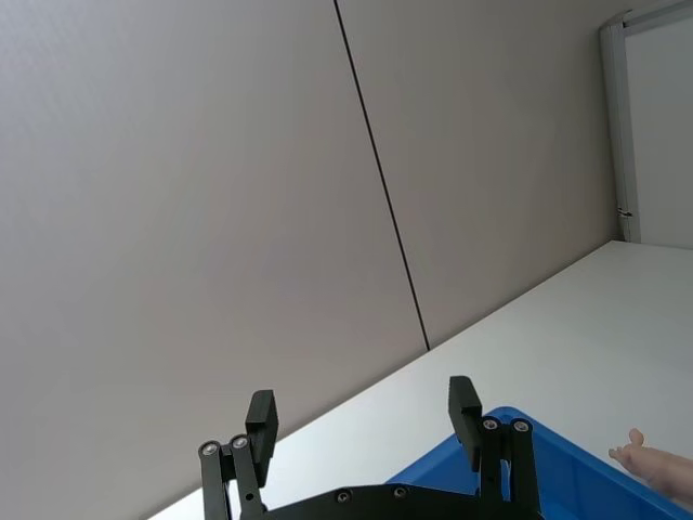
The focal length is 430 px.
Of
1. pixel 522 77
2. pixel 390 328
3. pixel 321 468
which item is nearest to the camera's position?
pixel 321 468

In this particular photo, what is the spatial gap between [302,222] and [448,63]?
0.286m

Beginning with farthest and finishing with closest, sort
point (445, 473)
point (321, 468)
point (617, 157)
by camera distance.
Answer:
point (617, 157) > point (321, 468) > point (445, 473)

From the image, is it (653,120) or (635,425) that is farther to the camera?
(653,120)

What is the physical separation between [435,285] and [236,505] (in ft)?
1.173

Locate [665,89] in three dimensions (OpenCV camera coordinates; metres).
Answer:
(0.451, -0.234, 0.601)

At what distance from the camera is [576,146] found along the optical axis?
2.247ft

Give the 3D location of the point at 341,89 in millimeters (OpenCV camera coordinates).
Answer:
(-8, -190, 493)

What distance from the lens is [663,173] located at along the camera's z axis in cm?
64.1

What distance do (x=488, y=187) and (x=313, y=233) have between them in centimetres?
27.9

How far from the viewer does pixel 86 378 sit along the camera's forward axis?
0.405m

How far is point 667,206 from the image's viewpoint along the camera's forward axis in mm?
651

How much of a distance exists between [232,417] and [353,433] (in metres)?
0.139

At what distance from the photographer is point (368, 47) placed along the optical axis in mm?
500

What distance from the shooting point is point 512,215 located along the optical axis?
0.645 meters

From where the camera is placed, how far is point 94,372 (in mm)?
409

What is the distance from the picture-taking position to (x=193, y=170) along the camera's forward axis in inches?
16.95

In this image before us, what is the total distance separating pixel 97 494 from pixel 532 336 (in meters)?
0.530

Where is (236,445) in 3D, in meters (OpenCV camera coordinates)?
(-0.040, 0.069, 0.153)

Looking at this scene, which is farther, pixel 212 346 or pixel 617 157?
pixel 617 157

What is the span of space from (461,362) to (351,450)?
18.7 cm

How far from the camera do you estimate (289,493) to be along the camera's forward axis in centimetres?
42.8

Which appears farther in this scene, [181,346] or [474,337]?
[474,337]
